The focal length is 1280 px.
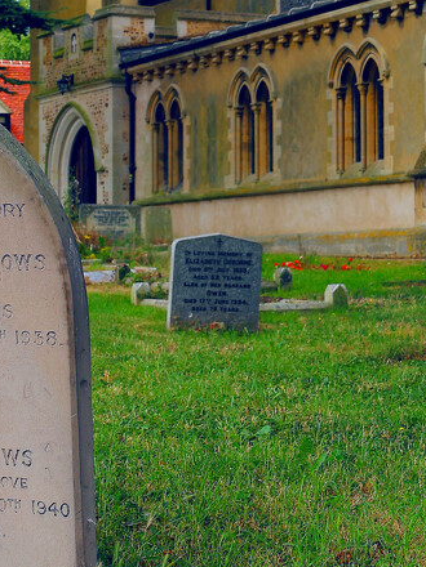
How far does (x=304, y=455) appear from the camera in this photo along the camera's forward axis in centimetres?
644

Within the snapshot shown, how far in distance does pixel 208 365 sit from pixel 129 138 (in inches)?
976

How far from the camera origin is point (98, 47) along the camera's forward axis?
34.8m

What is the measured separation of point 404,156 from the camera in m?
24.0

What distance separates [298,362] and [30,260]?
606 centimetres

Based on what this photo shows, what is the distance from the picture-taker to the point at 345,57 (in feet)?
84.5

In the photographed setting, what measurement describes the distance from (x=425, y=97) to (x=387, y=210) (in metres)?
2.31

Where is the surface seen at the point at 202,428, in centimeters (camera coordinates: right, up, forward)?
(-6, -79, 717)

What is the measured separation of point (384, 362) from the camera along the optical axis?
9923 millimetres

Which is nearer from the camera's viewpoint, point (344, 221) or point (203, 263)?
point (203, 263)

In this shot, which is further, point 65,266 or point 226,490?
point 226,490

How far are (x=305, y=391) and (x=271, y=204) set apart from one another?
65.0 ft

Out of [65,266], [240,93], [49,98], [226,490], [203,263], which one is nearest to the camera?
[65,266]

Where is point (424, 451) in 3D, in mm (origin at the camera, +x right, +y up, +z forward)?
(1050, -831, 6480)

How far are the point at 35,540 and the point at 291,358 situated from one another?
6.18 m

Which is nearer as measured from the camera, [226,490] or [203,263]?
[226,490]

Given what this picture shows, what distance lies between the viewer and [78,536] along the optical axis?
154 inches

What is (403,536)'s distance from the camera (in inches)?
196

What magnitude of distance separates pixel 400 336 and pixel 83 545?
7.45 meters

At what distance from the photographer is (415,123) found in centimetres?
2373

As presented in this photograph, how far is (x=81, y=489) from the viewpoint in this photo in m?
3.91

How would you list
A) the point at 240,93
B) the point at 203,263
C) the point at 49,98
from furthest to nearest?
the point at 49,98 > the point at 240,93 > the point at 203,263

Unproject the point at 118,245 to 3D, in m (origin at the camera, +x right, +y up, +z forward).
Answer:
(-2.04, 0.83, 27.62)
